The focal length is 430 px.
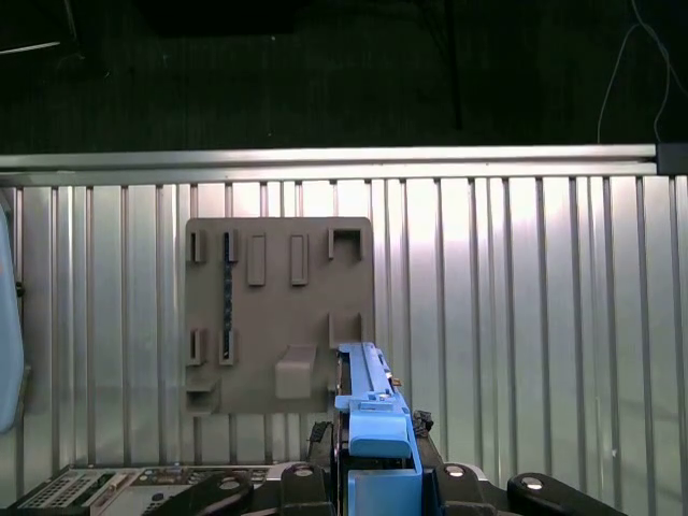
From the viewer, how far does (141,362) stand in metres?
0.473

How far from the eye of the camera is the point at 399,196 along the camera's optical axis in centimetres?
48.7

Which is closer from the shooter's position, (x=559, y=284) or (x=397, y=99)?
(x=559, y=284)

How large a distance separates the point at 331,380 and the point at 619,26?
4.962 feet

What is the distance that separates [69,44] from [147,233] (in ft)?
3.480

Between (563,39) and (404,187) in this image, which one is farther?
(563,39)

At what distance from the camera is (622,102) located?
4.323 feet

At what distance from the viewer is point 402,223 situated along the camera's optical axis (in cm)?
48.6

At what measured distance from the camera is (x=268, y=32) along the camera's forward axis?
1.294 m

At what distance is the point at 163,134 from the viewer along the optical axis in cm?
127.1

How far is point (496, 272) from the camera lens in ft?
1.596

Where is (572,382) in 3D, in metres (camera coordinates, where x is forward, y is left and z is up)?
(0.485, -0.264, -0.136)

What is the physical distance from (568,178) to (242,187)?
0.376 metres

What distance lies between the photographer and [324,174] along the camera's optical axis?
0.484 metres

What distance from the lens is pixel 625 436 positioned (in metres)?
0.486

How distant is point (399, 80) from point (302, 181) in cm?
96.0

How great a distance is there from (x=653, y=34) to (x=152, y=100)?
1574mm

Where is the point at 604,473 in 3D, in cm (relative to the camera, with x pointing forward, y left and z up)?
(48.4, -30.1, -24.1)

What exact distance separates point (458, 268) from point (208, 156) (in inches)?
12.24

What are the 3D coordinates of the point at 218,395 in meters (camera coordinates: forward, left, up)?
(0.462, 0.135, -0.143)
